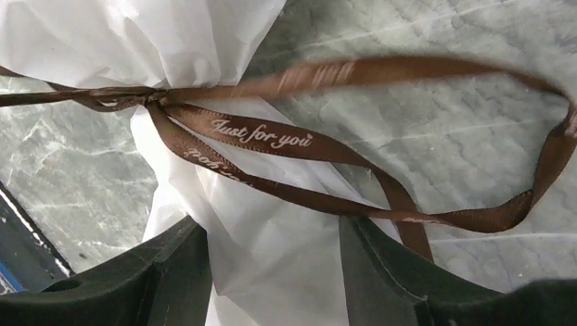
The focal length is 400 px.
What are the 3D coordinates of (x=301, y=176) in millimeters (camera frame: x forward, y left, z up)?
(131, -4, -4)

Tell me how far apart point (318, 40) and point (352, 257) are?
70 millimetres

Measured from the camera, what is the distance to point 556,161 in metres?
0.116

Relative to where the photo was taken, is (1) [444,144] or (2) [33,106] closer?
(1) [444,144]

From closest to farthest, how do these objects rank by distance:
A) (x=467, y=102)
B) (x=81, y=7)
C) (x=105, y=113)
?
(x=81, y=7)
(x=467, y=102)
(x=105, y=113)

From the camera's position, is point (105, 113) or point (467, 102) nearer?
point (467, 102)

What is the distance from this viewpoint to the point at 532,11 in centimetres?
10.5

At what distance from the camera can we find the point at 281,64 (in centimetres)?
13.9

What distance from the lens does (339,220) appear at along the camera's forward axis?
0.436ft

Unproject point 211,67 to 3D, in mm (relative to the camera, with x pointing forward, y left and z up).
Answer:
(109, 21, 26)

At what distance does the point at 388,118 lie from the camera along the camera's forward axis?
132mm

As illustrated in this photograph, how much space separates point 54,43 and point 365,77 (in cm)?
8.7

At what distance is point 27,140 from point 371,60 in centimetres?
18.7

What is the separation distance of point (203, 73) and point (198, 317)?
6.8 cm

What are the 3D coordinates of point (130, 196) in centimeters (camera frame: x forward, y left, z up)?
(19.8, 7.8, -1.7)

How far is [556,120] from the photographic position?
4.45 inches

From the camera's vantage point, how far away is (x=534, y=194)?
0.122 metres

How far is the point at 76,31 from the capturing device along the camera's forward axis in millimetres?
95

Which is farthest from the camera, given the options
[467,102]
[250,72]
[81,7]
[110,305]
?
[250,72]

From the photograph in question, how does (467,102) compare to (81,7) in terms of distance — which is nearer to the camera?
(81,7)

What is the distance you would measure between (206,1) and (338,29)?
1.92 inches

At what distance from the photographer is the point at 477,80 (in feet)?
0.384

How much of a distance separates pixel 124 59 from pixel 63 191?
0.147 m
